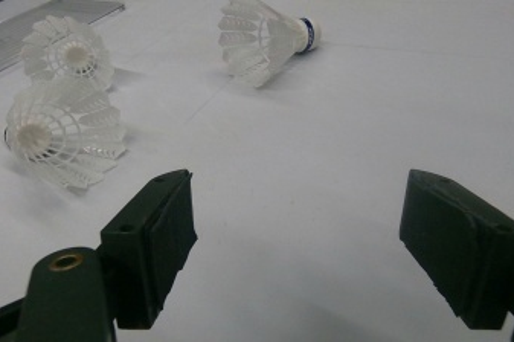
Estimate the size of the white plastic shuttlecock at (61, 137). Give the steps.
True span ~ 6.0 cm
Opposite edges: (38, 176), (92, 87)
Span in the image = sqrt((92 - 38)**2 + (176 - 87)**2) = 104 px
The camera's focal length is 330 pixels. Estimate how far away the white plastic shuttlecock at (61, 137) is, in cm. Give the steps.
Distance = focal length * true span / span in the image = 330 * 6.0 / 104 = 19.0 cm
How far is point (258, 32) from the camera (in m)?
0.257
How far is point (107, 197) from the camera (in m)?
0.189
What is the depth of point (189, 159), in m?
0.203
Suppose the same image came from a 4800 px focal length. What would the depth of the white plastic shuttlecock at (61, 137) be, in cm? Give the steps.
Distance = focal length * true span / span in the image = 4800 * 6.0 / 104 = 276.9 cm
